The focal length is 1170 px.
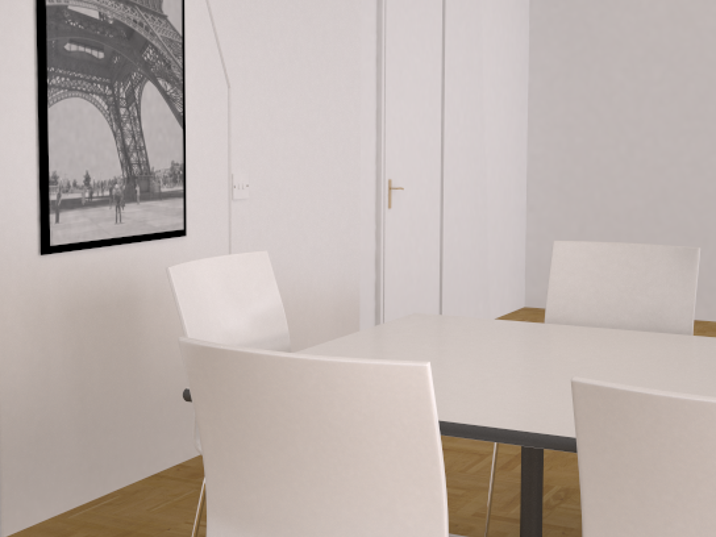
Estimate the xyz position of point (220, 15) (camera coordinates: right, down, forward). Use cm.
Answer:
(-54, -100, 459)

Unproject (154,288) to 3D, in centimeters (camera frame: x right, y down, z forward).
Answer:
(-75, 7, 433)

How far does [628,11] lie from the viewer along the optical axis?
7.95 metres

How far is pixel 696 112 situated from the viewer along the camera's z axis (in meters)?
7.82

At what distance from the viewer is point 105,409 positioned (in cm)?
412

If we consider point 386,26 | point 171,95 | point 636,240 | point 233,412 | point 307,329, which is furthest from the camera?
point 636,240

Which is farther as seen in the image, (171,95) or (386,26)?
(386,26)

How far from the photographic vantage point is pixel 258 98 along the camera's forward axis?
16.0 ft

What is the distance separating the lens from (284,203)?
5115mm

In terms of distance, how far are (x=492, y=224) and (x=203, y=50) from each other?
372 centimetres

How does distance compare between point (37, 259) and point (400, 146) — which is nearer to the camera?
point (37, 259)

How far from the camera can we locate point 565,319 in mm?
3760

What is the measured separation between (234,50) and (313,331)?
1403 mm

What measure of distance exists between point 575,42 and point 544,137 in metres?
0.70

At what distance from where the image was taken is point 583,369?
9.10ft

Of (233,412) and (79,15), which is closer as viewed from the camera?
(233,412)

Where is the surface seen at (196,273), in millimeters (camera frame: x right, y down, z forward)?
(-430, 12, 3125)

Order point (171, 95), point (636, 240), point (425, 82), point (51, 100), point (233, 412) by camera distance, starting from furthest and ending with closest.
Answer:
1. point (636, 240)
2. point (425, 82)
3. point (171, 95)
4. point (51, 100)
5. point (233, 412)

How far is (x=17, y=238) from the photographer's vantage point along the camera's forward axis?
145 inches

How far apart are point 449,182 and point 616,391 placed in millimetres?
5549

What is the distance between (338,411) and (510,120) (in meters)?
6.37

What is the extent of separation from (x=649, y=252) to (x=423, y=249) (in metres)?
3.16

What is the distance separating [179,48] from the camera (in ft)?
14.2
